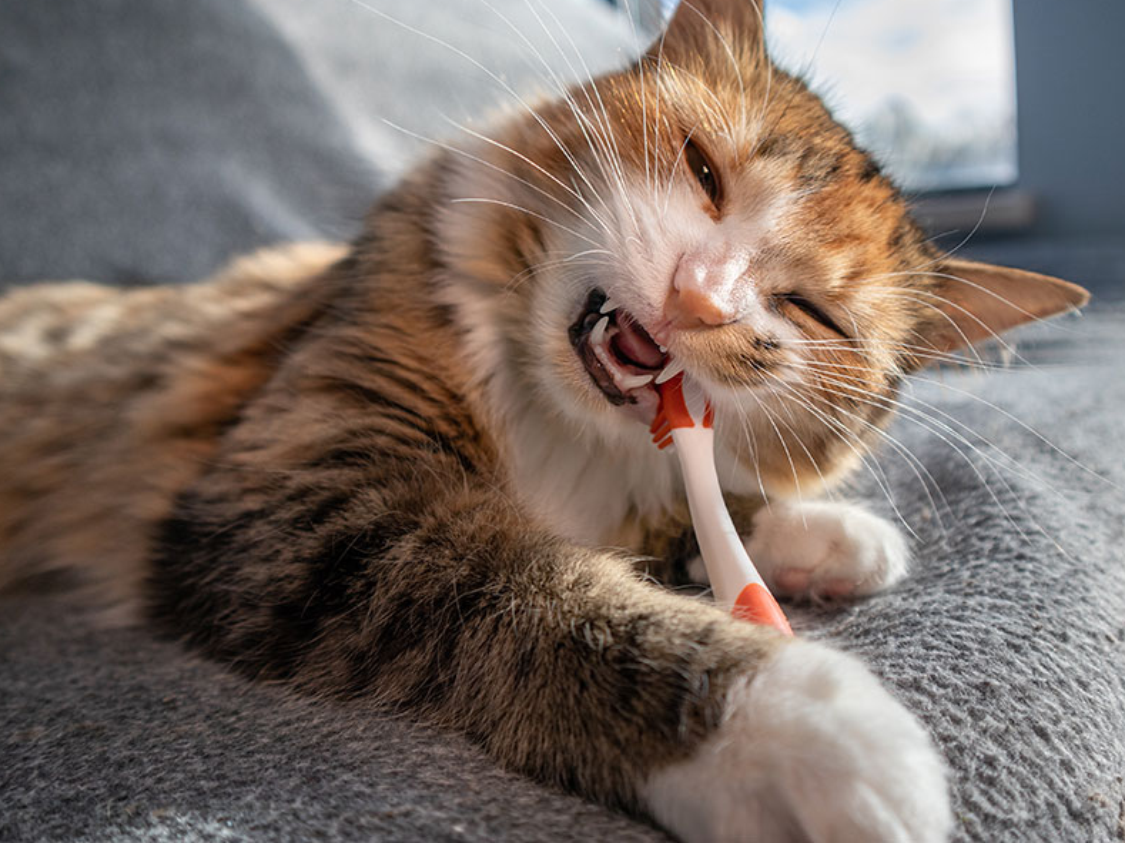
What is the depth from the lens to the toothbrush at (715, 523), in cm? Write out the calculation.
Opposite edges: (666, 368), (758, 623)
Real size across the line of sight ≈ 6.0 cm
Apparent size = √((758 − 666)² + (623 − 368)²) = 271 px
Focal length ≈ 1140 px
Distance from the camera = focal length × real size / apparent size = 1140 × 6.0 / 271 = 25.2 cm
